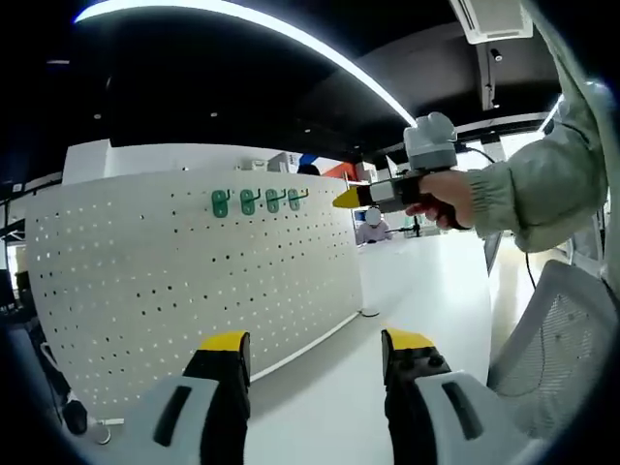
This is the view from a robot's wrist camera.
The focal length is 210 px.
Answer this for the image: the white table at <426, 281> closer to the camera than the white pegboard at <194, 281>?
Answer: no
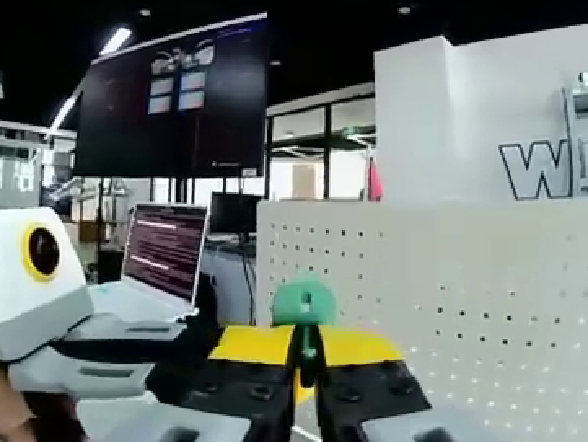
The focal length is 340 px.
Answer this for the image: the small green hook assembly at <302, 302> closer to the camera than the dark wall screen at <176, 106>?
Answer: yes
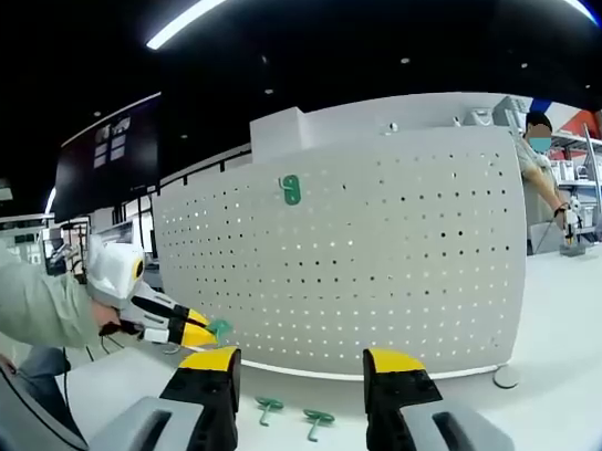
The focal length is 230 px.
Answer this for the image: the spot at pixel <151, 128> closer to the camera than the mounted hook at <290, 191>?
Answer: no
